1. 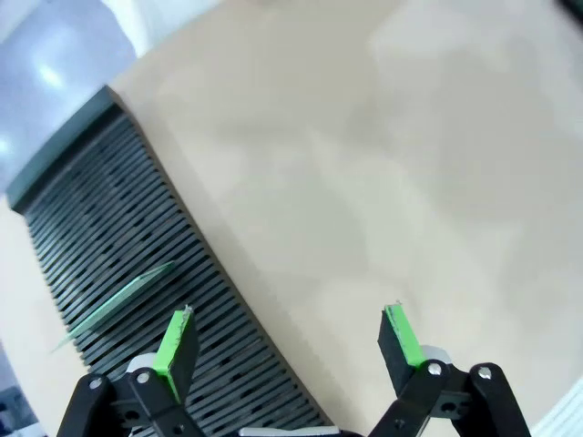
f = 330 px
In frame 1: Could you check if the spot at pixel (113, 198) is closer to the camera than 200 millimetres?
no

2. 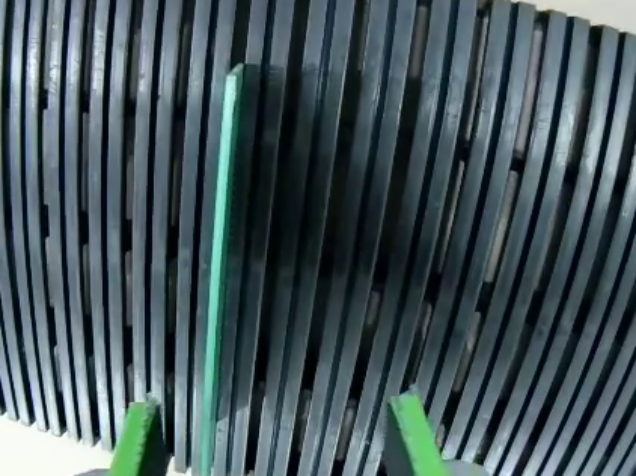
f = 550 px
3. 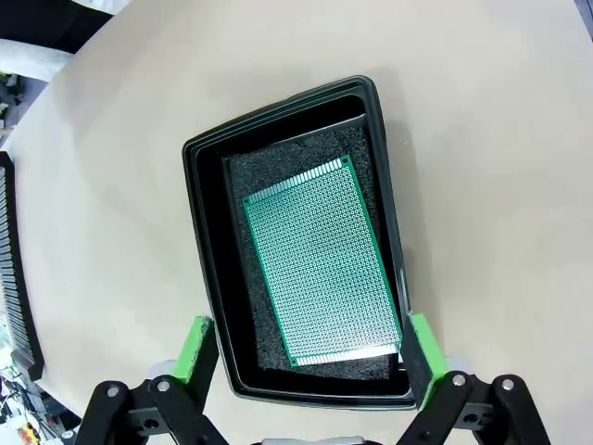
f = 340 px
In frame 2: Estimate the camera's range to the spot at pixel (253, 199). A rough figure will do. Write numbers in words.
one hundred fifty-nine millimetres

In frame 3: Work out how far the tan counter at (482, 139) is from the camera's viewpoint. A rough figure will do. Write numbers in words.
one hundred sixty-five millimetres

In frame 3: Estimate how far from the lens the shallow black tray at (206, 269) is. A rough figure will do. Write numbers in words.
two hundred twenty-four millimetres

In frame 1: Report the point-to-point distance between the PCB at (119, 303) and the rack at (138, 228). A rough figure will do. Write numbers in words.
seventy millimetres

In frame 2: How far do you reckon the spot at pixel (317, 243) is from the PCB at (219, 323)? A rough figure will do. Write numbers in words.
thirty-nine millimetres

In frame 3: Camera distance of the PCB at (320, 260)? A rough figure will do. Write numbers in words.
two hundred five millimetres

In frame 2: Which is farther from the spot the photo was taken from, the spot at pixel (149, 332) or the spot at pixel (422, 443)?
the spot at pixel (149, 332)

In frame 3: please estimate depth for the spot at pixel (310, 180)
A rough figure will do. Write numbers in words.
two hundred four millimetres

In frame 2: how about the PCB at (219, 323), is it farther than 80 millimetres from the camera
yes

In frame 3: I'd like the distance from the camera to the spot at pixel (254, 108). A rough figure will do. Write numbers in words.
two hundred thirty-one millimetres

